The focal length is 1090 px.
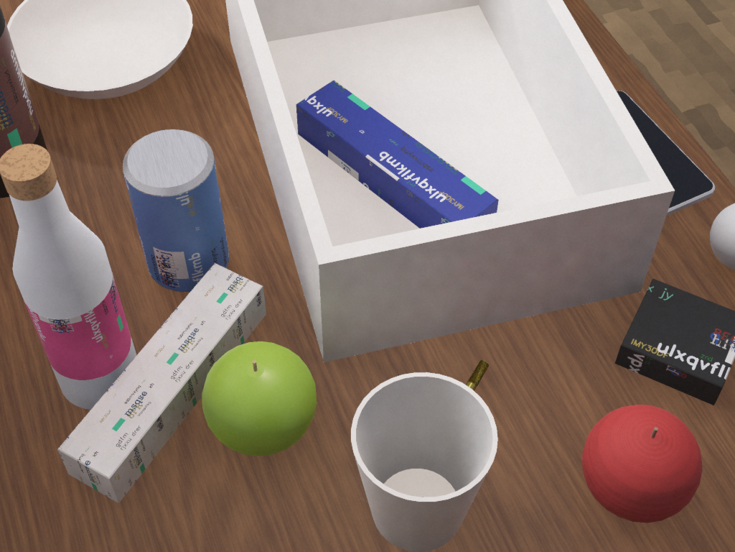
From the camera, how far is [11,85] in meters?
0.86

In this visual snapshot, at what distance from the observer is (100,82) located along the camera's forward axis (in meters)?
1.01

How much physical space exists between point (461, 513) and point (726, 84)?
5.449ft

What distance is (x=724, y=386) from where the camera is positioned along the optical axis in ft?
2.68

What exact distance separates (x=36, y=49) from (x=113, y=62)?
0.07m

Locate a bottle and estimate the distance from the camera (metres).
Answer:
(65, 281), 0.689 metres

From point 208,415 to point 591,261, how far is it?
0.999ft

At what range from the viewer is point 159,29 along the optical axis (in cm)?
104.3

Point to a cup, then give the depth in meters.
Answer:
(422, 456), 0.760 meters

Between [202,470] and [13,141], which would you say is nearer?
[202,470]

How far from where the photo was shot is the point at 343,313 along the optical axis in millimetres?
785

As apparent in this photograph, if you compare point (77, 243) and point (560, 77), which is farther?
point (560, 77)

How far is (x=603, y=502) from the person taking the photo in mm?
725

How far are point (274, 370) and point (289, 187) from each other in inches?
5.82

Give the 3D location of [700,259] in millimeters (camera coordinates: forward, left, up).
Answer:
(891, -271, 13)

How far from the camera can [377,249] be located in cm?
74.2

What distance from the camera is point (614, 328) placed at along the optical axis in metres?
0.85

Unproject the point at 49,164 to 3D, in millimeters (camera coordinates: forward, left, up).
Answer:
(638, 186, 65)
